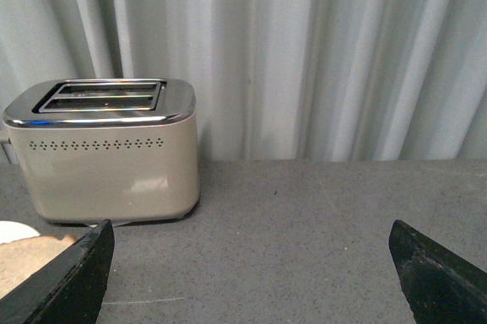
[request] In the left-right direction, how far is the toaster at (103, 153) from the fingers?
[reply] Left: 15.7 cm
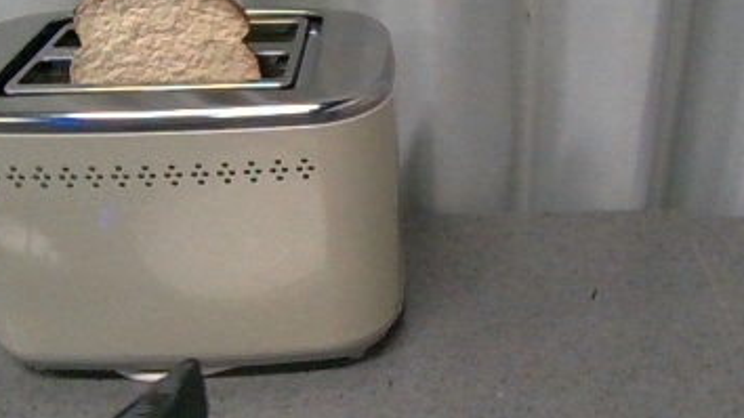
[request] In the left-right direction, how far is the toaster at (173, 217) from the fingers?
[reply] Left: 15.3 cm
